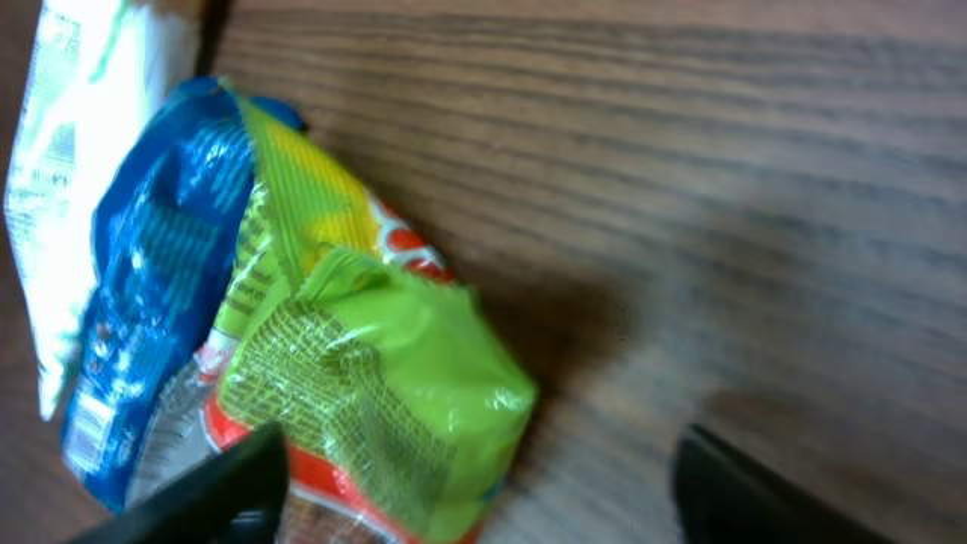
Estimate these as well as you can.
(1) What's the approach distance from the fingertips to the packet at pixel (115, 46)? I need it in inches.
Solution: about 5.1 inches
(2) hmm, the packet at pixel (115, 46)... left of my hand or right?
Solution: left
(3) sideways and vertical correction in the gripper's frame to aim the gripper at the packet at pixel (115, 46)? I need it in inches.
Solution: 5.5 inches to the left and 2.8 inches up
